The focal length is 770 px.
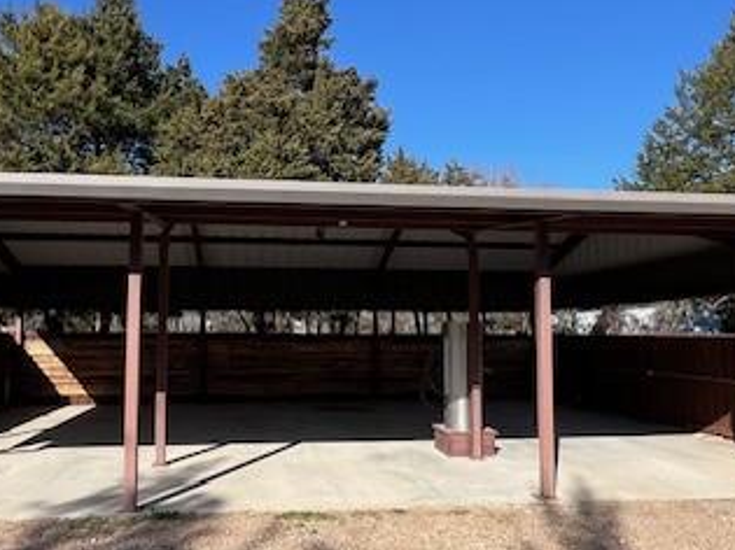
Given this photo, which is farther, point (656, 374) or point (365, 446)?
point (656, 374)

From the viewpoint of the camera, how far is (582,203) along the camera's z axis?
20.8 ft

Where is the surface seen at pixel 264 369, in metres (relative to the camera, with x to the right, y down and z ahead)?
(-2.16, 1.97, 15.85)

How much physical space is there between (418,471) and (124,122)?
15.2 metres

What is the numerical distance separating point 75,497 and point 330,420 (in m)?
6.06

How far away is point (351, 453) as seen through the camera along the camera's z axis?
8839 millimetres

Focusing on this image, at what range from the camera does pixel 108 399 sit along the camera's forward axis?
14758mm

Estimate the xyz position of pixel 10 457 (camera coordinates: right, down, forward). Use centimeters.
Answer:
(-395, 202, 823)

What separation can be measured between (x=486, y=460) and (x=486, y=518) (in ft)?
8.13

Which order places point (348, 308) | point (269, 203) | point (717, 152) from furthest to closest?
point (717, 152)
point (348, 308)
point (269, 203)

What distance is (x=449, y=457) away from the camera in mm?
8510

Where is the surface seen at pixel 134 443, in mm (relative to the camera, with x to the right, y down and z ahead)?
(-1846, 1335, 5941)

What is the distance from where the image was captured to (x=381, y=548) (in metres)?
5.07

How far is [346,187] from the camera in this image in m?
5.87

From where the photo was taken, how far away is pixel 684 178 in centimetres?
1954

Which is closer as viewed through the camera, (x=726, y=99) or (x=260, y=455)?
(x=260, y=455)

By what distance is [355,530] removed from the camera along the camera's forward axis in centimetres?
551

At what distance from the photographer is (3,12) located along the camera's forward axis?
2025 cm

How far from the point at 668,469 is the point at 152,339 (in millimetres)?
10275

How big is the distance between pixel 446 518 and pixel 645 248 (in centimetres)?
635

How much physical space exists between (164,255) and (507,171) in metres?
28.8

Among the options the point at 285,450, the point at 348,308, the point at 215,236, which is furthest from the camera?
the point at 348,308

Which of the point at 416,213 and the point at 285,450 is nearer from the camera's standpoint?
the point at 416,213
